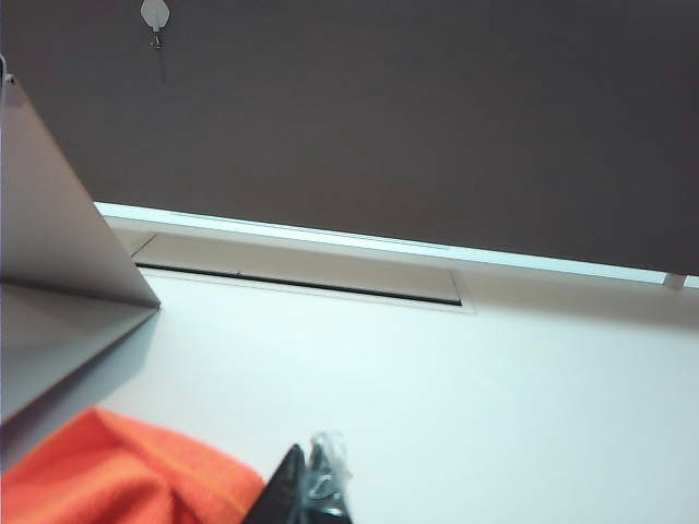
What's the 3D distance pixel (x=679, y=214) to pixel (x=561, y=368)? A rough figure will do. roughly 32 centimetres
From this vantage point, how far off is pixel (x=417, y=106)? A rough figure will do. roughly 58 centimetres
What depth does the camera see the cloth seen at (x=121, y=471) at? A rough figure will do. If something is missing from the image, reply absent. roughly 23 centimetres
